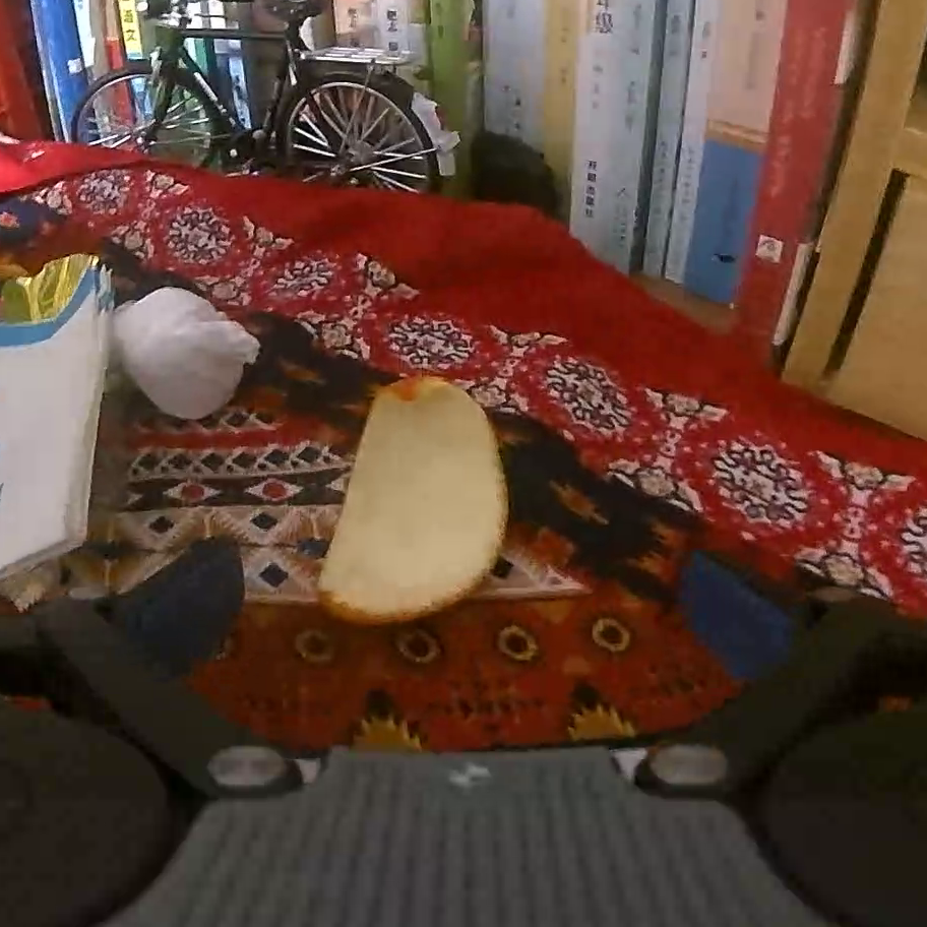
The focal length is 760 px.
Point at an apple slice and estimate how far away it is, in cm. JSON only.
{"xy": [419, 500], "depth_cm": 17.1}
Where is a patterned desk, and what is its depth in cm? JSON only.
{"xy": [836, 491], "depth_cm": 17.7}
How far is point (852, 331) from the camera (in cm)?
19.7
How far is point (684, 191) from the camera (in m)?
0.24
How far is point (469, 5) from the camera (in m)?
0.25
